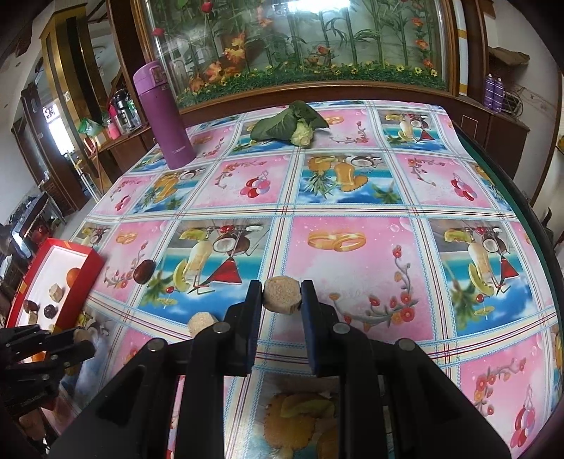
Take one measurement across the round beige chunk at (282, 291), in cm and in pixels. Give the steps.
Actual size: about 2.3 cm
Edges: (281, 314), (283, 275)
Size in pixels = sqrt((283 - 281)^2 + (314 - 275)^2) = 39 px
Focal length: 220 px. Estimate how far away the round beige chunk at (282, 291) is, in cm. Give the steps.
Depth = focal length * actual size / size in pixels = 220 * 2.3 / 39 = 13.0 cm
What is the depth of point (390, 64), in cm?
81.0
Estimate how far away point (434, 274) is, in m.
0.151
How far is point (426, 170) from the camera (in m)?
0.253
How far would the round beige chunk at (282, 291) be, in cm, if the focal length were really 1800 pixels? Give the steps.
Depth = focal length * actual size / size in pixels = 1800 * 2.3 / 39 = 106.2 cm
